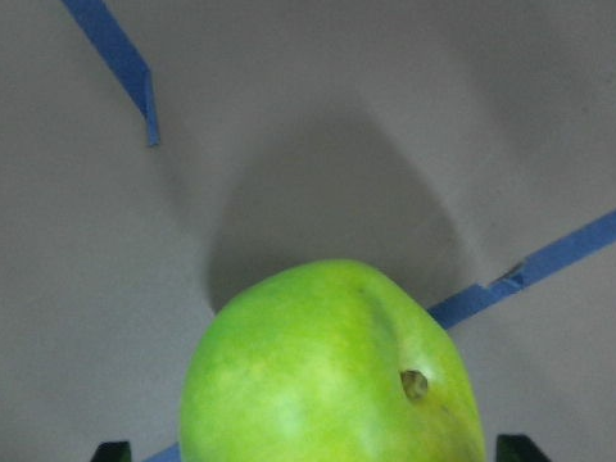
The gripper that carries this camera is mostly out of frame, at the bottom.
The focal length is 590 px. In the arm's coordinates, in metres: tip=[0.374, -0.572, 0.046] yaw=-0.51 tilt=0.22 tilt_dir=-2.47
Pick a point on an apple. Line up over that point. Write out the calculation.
Apple: at (333, 429)
Spot straight below the gripper: (310, 455)
Error right in the picture ≈ 0.005 m
Error up in the picture ≈ 0.022 m
Picture right, in the arm's axes = (cos(yaw), sin(yaw)) = (cos(-0.51), sin(-0.51)) = (0.873, -0.488)
Picture up, in the arm's axes = (-sin(yaw), cos(yaw)) = (0.488, 0.873)
Move = error right × picture right + error up × picture up = 0.005 × (0.873, -0.488) + 0.022 × (0.488, 0.873) = (0.015, 0.017) m
Target = tip + move = (0.374, -0.572) + (0.015, 0.017) = (0.389, -0.555) m
Length of the move = √(0.015² + 0.017²) = 0.023 m
Lined up to begin with (within 0.02 m)? 0.023 ≥ 0.02, so no
